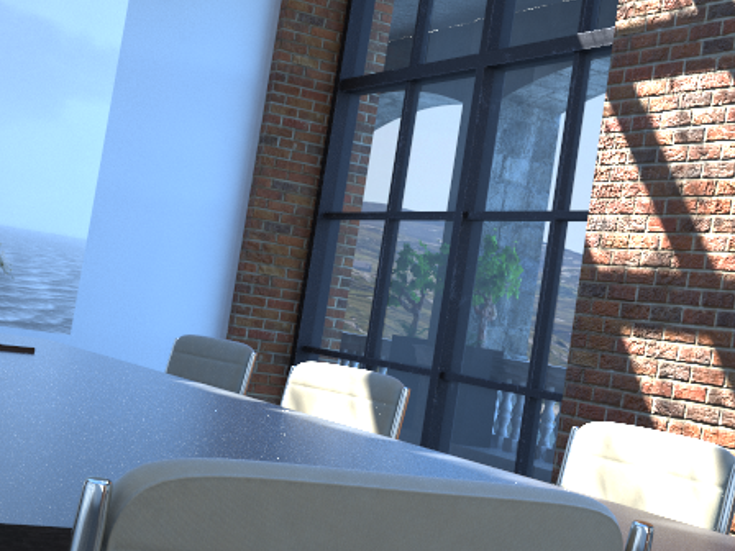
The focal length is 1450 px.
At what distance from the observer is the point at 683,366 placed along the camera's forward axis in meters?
5.06

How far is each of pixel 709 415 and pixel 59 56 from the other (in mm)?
4973

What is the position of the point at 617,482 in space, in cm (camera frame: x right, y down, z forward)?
(51, 42, 296)

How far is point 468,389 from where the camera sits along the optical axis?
7.30 metres

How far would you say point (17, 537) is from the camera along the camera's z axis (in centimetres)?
144

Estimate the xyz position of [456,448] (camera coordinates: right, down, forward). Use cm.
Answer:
(45, 86, 731)

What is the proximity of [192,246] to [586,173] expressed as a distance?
3.07 m

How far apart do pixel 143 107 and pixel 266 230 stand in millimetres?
1045

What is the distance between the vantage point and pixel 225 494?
1189mm

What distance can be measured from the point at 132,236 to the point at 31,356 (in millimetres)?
4291

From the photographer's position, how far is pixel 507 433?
6.91 meters

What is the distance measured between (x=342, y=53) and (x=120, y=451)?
23.4 feet

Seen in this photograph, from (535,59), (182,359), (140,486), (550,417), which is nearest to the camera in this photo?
(140,486)

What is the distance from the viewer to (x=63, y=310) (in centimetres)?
858

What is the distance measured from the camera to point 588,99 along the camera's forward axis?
22.0 ft

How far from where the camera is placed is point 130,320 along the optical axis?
28.7 feet

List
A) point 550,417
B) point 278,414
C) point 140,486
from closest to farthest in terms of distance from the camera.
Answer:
point 140,486 → point 278,414 → point 550,417

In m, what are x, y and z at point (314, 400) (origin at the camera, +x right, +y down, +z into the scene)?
(-0.15, 0.36, 4.26)

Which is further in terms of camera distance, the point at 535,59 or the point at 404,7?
the point at 404,7

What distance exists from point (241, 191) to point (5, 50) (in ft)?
5.30

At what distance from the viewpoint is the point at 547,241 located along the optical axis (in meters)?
6.77

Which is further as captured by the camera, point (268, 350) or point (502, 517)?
point (268, 350)
